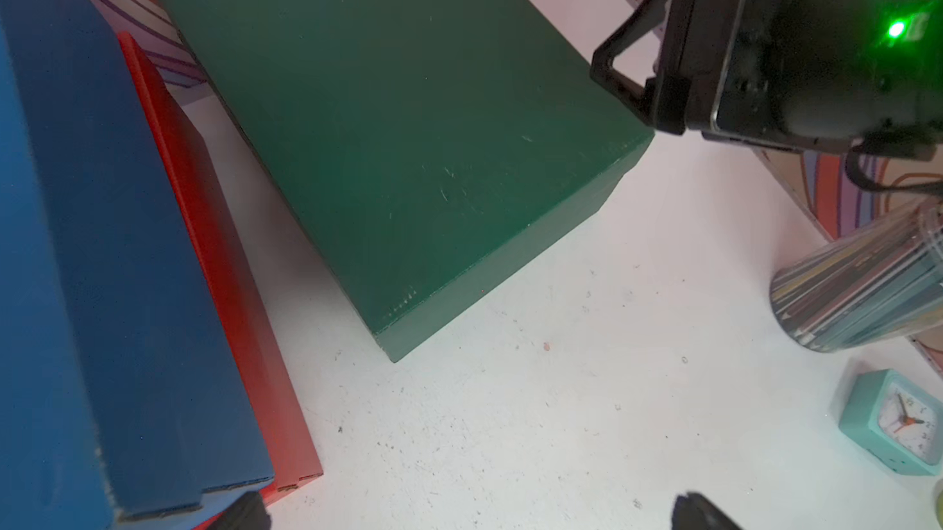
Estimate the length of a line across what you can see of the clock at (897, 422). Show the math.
True size ≈ 6.6 cm
Edges: (875, 457), (921, 388)
Apparent size = √((921 − 875)² + (457 − 388)²) = 83 px
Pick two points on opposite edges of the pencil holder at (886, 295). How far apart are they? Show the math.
True size ≈ 8.1 cm
Edges: (915, 206), (941, 325)
Apparent size = √((941 − 915)² + (325 − 206)²) = 122 px
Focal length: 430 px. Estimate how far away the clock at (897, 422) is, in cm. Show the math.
Distance from the camera = focal length × true size ÷ apparent size = 430 × 6.6 ÷ 83 = 34.2 cm
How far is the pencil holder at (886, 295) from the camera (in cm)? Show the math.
Distance from the camera = focal length × true size ÷ apparent size = 430 × 8.1 ÷ 122 = 28.5 cm
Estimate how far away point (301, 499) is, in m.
0.329
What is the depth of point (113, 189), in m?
0.192
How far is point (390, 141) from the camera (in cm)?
30.6
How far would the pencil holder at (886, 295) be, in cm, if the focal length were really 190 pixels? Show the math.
Distance from the camera = focal length × true size ÷ apparent size = 190 × 8.1 ÷ 122 = 12.6 cm
